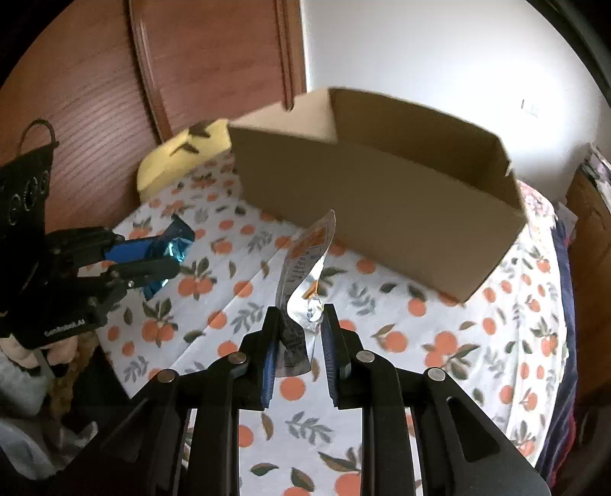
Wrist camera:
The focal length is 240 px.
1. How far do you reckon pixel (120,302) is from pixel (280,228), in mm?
227 millimeters
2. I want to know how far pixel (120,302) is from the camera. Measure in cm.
22.5 centimeters
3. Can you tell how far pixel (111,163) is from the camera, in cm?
54.1 centimeters
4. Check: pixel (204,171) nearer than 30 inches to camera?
Yes
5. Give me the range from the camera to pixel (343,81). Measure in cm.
163.2 centimeters
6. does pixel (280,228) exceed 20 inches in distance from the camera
No
